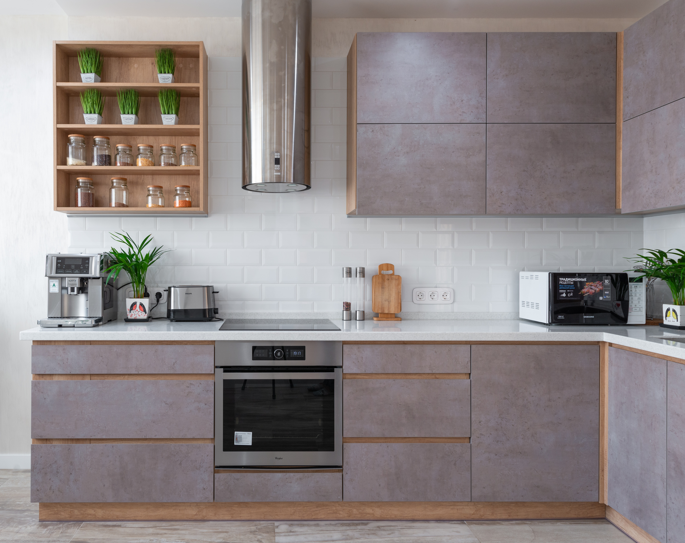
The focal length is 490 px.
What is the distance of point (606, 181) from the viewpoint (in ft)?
8.10

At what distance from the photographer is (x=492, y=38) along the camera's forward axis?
2432mm

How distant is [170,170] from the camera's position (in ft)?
8.64

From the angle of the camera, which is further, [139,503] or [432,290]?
[432,290]

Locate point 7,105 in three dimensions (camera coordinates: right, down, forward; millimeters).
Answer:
(-1945, -960, 2820)

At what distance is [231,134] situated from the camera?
2795 mm

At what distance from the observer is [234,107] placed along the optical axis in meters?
2.80

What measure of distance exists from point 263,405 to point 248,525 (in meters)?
0.56

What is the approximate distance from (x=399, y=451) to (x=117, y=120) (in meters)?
2.35

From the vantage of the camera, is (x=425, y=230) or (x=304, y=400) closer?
(x=304, y=400)

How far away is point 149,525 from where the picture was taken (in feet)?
7.29

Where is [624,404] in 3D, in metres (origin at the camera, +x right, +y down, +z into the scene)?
(1.21, 0.57, 2.09)

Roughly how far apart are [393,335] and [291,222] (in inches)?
39.2

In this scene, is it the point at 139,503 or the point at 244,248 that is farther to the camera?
the point at 244,248

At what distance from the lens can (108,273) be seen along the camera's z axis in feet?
8.43

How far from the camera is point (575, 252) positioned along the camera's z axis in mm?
2848

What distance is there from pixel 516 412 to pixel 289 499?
1.10 meters

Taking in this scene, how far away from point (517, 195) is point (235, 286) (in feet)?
5.28

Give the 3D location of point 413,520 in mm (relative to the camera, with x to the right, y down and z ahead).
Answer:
(332, 1167, 2279)

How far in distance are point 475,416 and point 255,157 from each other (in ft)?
5.32

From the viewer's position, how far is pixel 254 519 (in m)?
2.28
